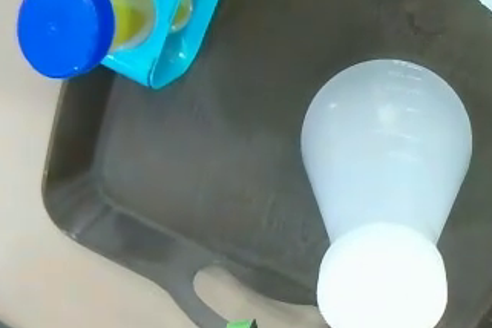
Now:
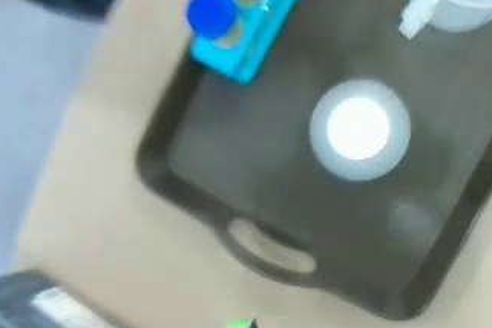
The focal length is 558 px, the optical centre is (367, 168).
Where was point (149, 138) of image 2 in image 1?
[56, 169]
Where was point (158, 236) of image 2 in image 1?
[107, 279]
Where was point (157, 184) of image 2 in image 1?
[82, 231]
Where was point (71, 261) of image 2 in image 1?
[12, 302]
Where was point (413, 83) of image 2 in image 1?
[477, 58]
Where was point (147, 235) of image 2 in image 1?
[93, 277]
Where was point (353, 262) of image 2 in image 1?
hidden
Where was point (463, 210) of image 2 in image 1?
out of view
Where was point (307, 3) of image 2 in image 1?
out of view
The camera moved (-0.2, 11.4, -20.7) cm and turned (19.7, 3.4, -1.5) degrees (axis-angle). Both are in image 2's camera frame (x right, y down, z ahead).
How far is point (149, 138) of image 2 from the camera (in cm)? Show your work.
Same point in image 1: (56, 169)
Lens distortion: too large to triangulate
Estimated depth ≈ 46.0 cm
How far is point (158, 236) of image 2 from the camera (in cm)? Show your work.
Same point in image 1: (107, 279)
Lens distortion: too large to triangulate
Estimated depth ≈ 49.2 cm
